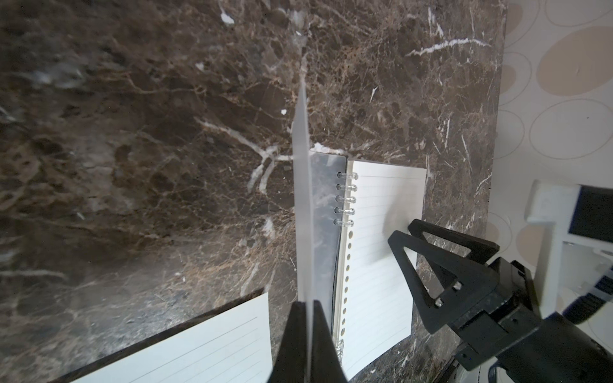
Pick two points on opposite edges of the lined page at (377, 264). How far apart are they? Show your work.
Real span: about 21.3 cm
Opposite edges: (368, 364), (387, 164)
Span in pixels = sqrt((387 - 368)^2 + (364 - 164)^2) = 201 px
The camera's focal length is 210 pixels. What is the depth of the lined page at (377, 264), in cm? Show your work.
Distance from the camera = focal length * real span / span in pixels = 210 * 21.3 / 201 = 22.3 cm
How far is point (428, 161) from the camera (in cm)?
28.2
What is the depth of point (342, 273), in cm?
19.6
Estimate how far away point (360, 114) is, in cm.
19.4
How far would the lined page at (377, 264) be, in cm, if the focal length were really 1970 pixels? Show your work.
Distance from the camera = focal length * real span / span in pixels = 1970 * 21.3 / 201 = 208.8 cm
